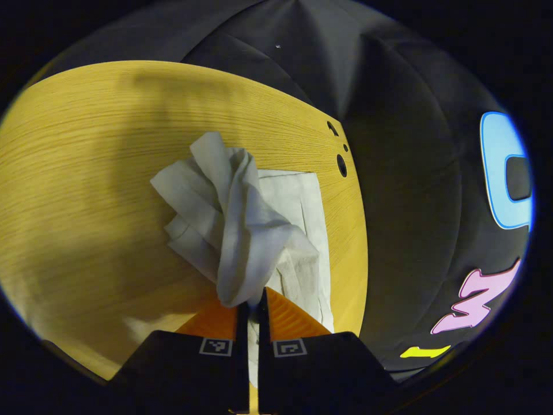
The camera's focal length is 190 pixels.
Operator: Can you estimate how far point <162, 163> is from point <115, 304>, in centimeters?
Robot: about 10.4 cm
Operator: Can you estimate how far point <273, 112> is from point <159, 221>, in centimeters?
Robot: about 19.1 cm
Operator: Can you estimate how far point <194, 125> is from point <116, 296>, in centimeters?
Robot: about 14.3 cm
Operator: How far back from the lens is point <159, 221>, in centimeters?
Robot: about 9.3 cm
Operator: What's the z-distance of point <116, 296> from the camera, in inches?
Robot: about 2.4 in
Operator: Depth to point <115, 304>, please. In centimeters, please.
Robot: about 6.0 cm
